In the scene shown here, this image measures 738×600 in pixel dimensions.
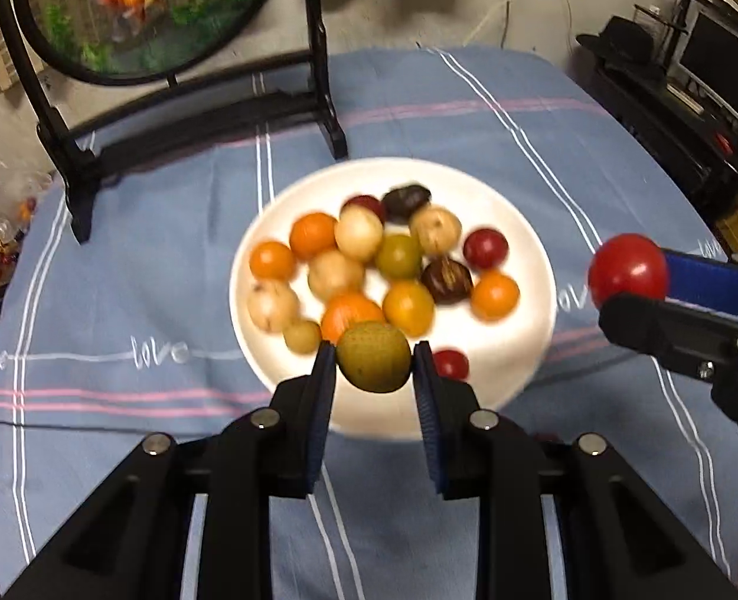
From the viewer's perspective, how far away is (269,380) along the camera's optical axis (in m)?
0.229

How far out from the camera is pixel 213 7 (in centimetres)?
25.0

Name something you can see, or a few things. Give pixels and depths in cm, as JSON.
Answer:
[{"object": "counter", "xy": [137, 261], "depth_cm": 31.3}, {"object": "olive-yellow fruit", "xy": [374, 365], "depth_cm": 11.6}, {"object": "white plate", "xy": [526, 320], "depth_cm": 26.4}]

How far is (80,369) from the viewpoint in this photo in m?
0.252

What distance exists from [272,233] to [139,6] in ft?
0.925

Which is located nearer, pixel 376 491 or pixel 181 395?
pixel 376 491

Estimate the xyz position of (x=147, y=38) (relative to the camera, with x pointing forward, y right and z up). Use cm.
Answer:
(24.7, -23.3, 26.0)

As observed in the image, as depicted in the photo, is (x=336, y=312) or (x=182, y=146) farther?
(x=182, y=146)

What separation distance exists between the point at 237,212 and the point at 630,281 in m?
0.343

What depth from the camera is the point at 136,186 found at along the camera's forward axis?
37.0cm

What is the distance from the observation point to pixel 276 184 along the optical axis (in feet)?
1.215

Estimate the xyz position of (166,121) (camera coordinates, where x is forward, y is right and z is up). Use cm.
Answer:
(34.5, -24.5, 20.5)

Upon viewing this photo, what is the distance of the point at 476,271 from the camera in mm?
298

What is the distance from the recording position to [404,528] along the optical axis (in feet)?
0.692

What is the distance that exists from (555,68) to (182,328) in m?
0.724

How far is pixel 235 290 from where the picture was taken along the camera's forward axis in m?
0.263

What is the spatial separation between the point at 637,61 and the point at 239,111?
119.0cm

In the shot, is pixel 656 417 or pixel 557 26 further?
pixel 557 26
